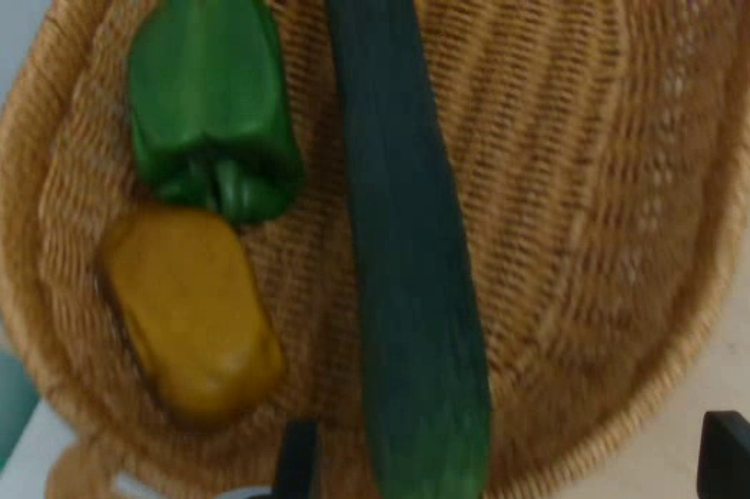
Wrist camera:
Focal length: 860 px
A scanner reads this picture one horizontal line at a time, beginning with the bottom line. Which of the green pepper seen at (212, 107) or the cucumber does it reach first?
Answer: the cucumber
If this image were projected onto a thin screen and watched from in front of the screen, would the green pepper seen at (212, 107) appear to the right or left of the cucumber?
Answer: left
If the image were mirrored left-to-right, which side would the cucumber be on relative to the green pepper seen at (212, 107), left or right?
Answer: left
